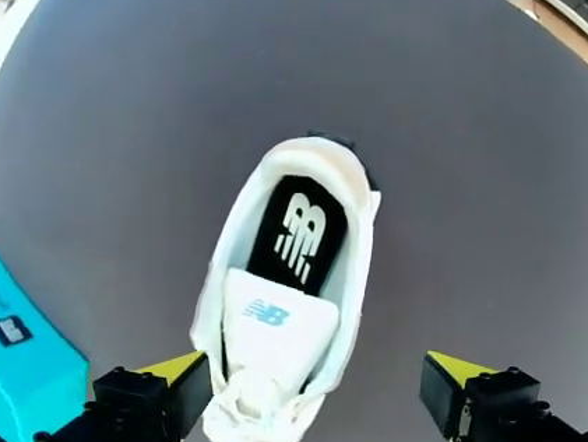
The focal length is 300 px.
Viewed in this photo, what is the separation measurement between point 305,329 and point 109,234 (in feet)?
0.80

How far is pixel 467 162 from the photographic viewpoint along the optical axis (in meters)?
0.23

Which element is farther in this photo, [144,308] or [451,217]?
[144,308]

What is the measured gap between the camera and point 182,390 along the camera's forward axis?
0.248ft

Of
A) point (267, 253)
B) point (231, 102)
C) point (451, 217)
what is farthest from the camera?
point (231, 102)

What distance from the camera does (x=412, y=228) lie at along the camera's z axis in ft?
0.77

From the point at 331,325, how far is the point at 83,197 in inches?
12.32

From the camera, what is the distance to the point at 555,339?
0.679 ft

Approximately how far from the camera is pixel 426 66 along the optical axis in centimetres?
23.5

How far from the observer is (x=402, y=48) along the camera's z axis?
0.783 feet

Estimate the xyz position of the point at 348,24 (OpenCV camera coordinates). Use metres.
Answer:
(0.050, -0.199, 0.247)

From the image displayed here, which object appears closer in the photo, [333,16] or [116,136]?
[333,16]

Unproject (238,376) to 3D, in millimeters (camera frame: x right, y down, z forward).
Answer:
(-38, 99, 169)

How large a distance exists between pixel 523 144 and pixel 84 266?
1.614 feet

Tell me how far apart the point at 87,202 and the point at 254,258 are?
232mm

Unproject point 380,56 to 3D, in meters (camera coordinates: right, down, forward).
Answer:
(0.078, -0.158, 0.242)

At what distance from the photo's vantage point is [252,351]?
0.531 feet

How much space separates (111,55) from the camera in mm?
287

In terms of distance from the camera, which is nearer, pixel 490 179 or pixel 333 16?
pixel 490 179

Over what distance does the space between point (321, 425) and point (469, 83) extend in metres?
0.37

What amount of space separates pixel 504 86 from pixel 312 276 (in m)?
0.27

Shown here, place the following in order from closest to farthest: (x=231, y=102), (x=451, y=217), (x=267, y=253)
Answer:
1. (x=267, y=253)
2. (x=451, y=217)
3. (x=231, y=102)

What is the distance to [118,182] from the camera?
0.28 m
